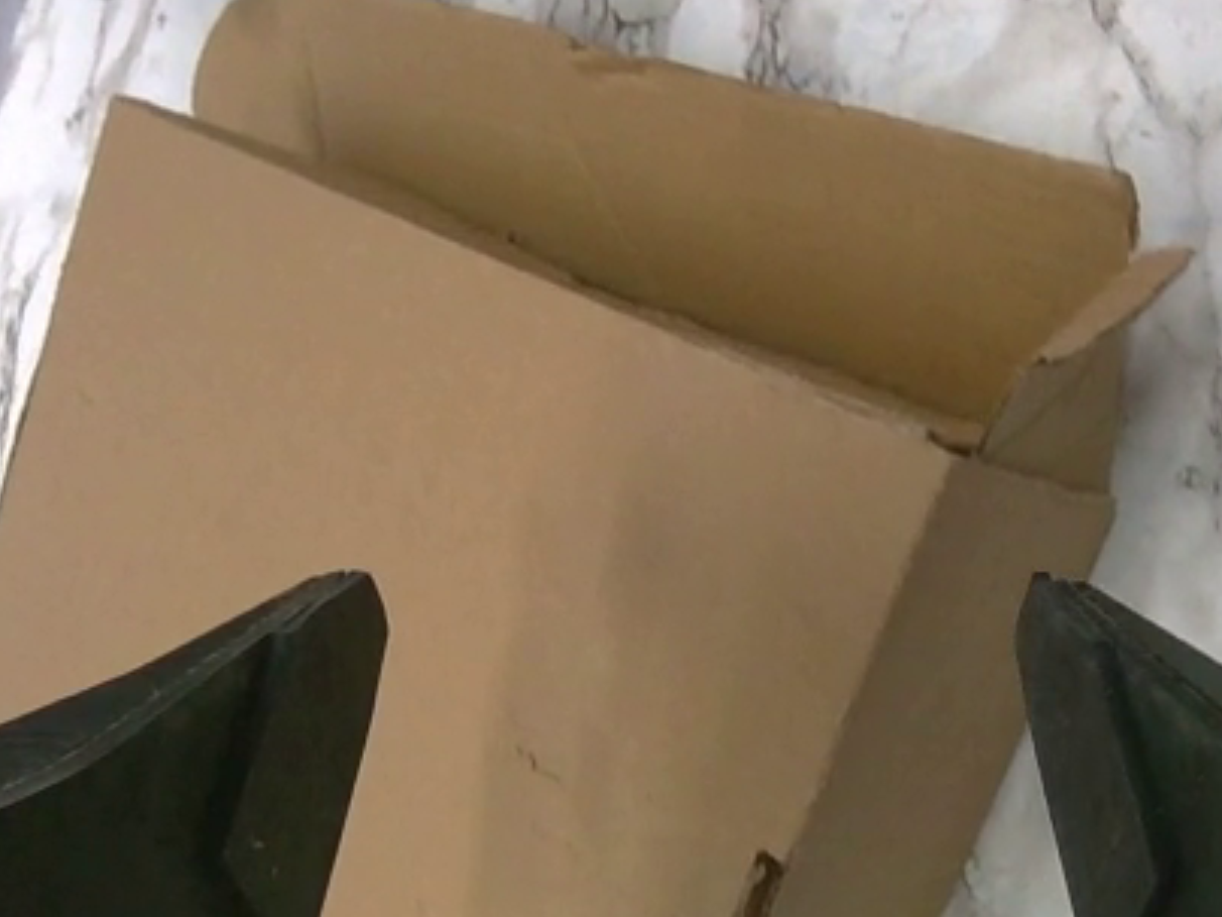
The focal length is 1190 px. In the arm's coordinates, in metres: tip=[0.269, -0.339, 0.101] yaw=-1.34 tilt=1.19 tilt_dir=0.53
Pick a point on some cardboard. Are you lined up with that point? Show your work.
Cardboard: pixel (630, 355)
Spot straight below the gripper: (781, 619)
Offset right in the image ≈ -0.026 m
Offset up in the image ≈ 0.042 m
Image right, in the arm's axes = (cos(yaw), sin(yaw)) = (cos(-1.34), sin(-1.34)) = (0.229, -0.973)
Image up, in the arm's axes = (-sin(yaw), cos(yaw)) = (0.973, 0.229)
Move = offset right · image right + offset up · image up = -0.026 · (0.229, -0.973) + 0.042 · (0.973, 0.229) = (0.035, 0.035) m
Goal = tip + move = (0.269, -0.339) + (0.035, 0.035) = (0.304, -0.304) m
Distance to move = √(0.035² + 0.035²) = 0.049 m
Lined up (within 0.02 m)? 0.049 ≥ 0.02, so no
